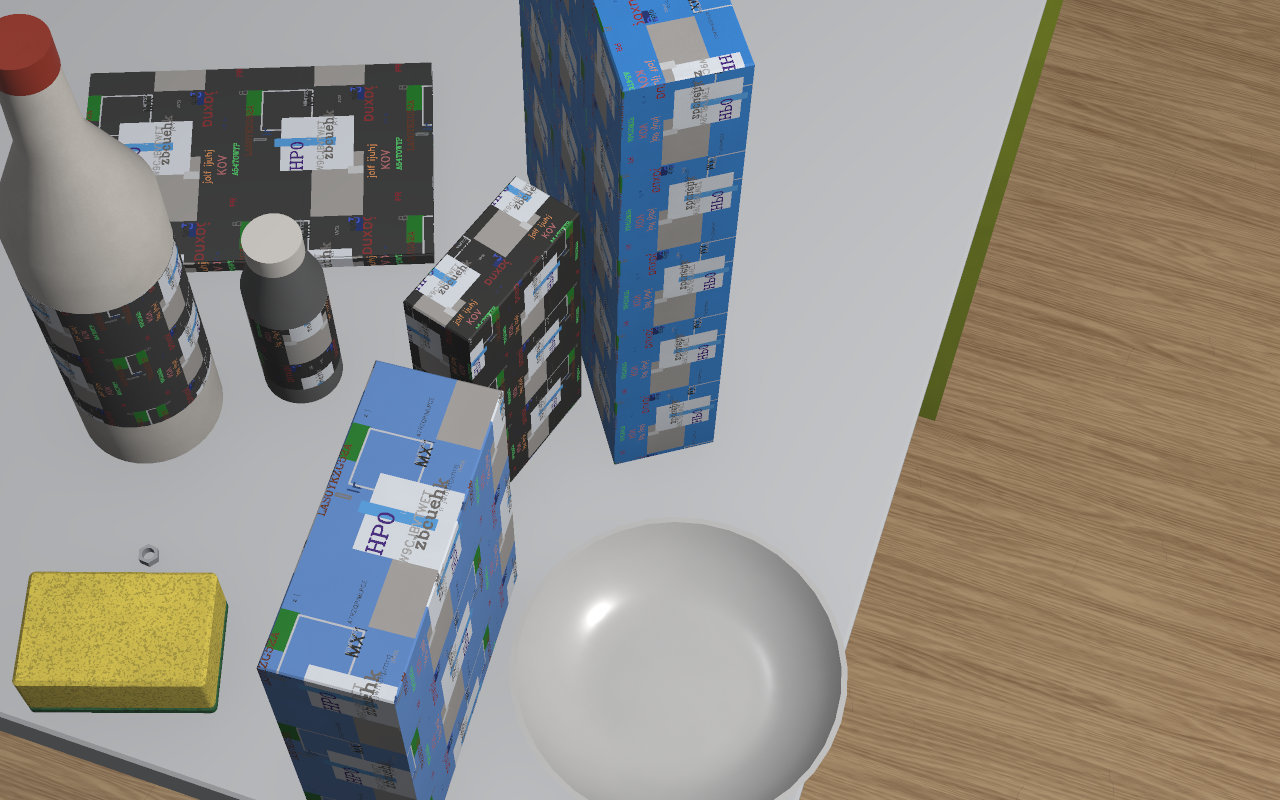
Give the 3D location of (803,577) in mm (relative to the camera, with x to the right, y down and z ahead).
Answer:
(83, 90, 1015)

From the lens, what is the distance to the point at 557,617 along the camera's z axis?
1015mm

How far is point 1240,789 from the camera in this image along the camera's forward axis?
176.1 centimetres

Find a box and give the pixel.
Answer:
(508, 313)

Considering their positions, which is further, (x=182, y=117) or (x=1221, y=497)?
(x=1221, y=497)

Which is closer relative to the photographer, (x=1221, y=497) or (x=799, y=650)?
(x=799, y=650)

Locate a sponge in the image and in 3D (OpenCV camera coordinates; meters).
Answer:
(121,642), at (-0.253, 0.118, 0.980)

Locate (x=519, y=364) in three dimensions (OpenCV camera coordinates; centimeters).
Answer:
(-5.9, -1.7, 98.5)

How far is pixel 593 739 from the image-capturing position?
0.995m

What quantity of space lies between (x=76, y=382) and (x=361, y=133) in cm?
25.1

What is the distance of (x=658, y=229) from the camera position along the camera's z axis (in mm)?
893

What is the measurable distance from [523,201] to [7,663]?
0.355m

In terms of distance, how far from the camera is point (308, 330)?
1.035m

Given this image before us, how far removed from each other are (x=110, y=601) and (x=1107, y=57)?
148.2 cm

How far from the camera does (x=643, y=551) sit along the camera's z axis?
103.2 cm

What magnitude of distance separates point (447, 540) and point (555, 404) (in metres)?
0.237

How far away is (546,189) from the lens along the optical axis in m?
1.100

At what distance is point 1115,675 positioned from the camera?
5.945 feet

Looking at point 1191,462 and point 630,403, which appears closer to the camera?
point 630,403
